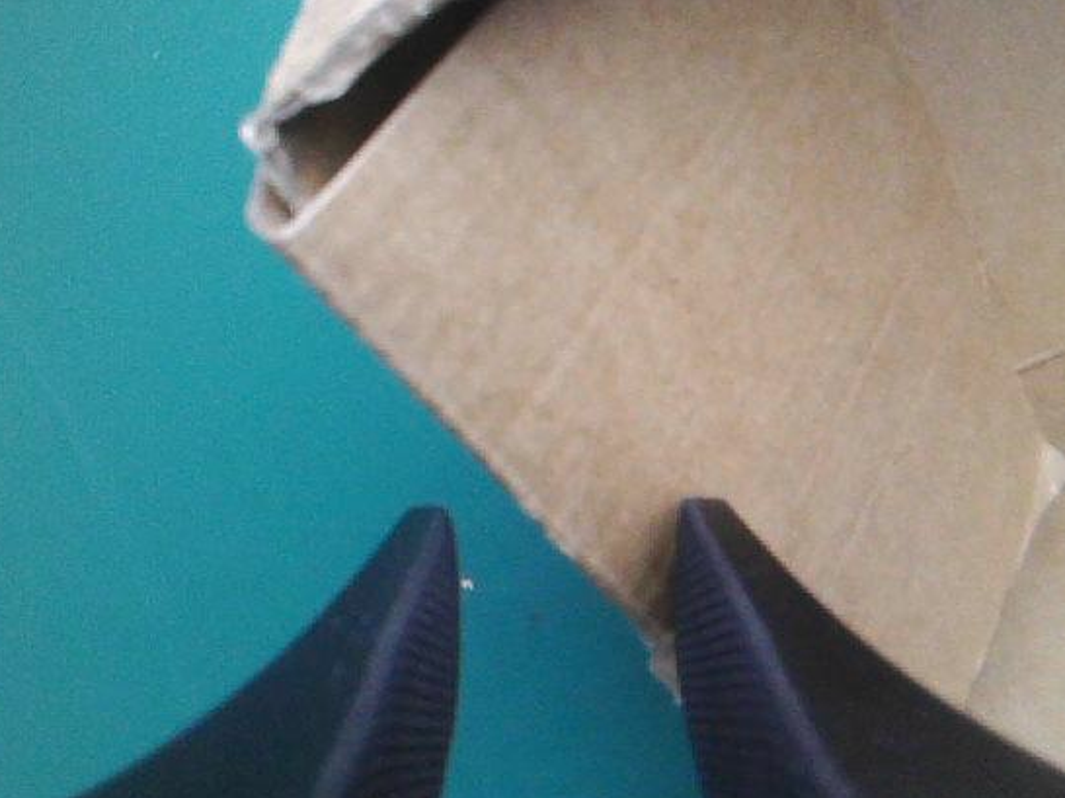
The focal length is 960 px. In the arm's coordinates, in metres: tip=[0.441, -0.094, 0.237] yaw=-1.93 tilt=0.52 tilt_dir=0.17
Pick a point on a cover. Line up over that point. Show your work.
Cover: at (683, 272)
Spot straight below the gripper: (571, 574)
Offset right in the image ~ 0.013 m
Offset up in the image ~ 0.038 m
Image right, in the arm's axes = (cos(yaw), sin(yaw)) = (cos(-1.93), sin(-1.93)) = (-0.352, -0.936)
Image up, in the arm's axes = (-sin(yaw), cos(yaw)) = (0.936, -0.352)
Move = offset right * image right + offset up * image up = 0.013 * (-0.352, -0.936) + 0.038 * (0.936, -0.352) = (0.031, -0.026) m
Goal = tip + move = (0.441, -0.094) + (0.031, -0.026) = (0.472, -0.120) m
Distance to move = sqrt(0.031**2 + (-0.026)**2) = 0.040 m
Lined up already (within 0.02 m)? 0.040 >= 0.02, so no
